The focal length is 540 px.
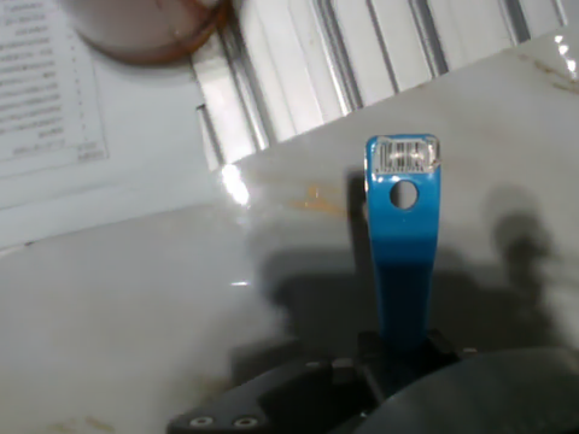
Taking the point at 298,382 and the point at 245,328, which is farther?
the point at 245,328

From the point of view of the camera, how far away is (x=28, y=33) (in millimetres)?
249

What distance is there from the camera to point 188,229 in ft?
0.83

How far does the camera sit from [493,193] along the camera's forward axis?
0.26m

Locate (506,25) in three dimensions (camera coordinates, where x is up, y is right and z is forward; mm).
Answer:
(94, 106, 266)

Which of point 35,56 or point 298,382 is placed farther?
point 35,56

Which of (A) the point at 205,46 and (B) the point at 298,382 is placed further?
(A) the point at 205,46

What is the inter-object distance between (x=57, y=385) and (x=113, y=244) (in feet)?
0.22

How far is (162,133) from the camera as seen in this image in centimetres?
25.2

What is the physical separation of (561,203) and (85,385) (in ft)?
0.79

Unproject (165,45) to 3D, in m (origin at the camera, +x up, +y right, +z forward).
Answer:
(0.073, -0.052, 0.234)

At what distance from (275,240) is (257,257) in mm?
12

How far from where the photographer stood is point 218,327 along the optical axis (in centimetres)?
25.3

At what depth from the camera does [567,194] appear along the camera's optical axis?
266 millimetres

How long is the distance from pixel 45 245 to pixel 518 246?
8.72 inches

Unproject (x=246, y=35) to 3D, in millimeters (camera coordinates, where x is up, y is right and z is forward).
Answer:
(85, -20, 257)

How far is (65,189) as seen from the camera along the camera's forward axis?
0.814 ft

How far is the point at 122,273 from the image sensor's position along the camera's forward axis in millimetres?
250

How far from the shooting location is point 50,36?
249mm

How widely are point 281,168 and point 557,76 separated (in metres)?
0.14

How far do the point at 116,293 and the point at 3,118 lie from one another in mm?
92
